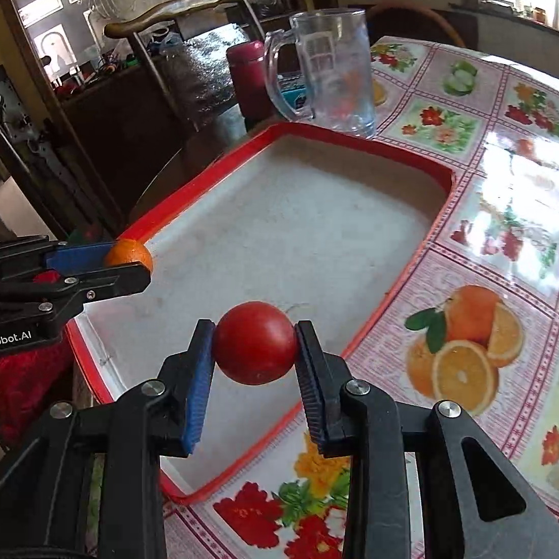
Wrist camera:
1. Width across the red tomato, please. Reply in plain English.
Around 0.029 metres, I'd say.
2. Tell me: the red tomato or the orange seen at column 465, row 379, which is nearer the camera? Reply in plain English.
The nearer one is the red tomato.
